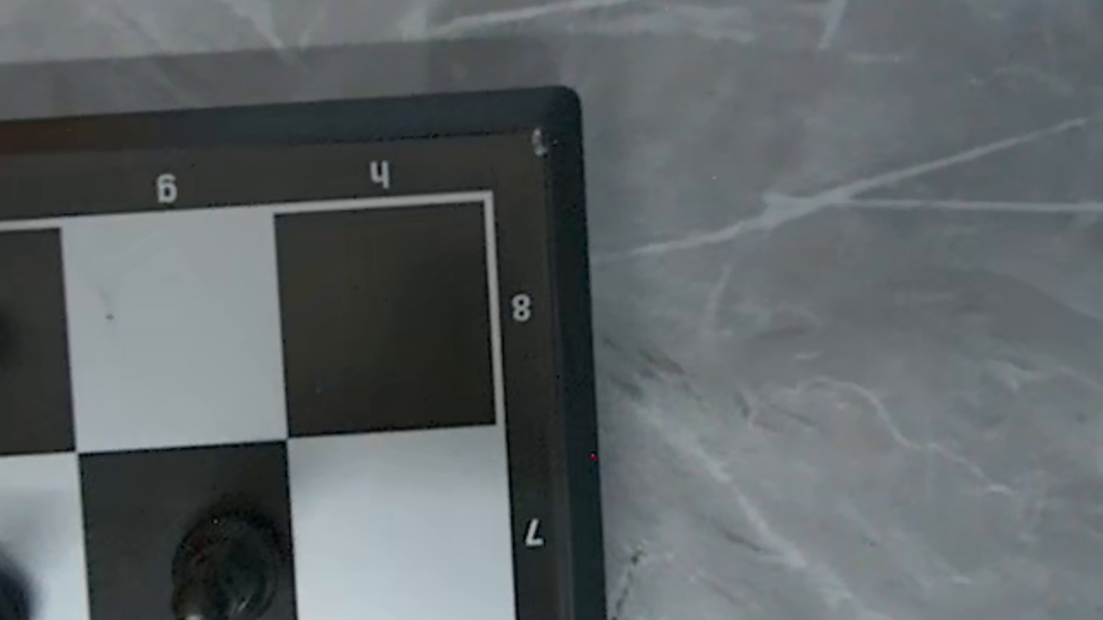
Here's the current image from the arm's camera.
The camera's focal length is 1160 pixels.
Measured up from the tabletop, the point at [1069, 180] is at 0cm.
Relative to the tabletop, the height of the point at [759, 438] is 0cm.
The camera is 19cm above the tabletop.
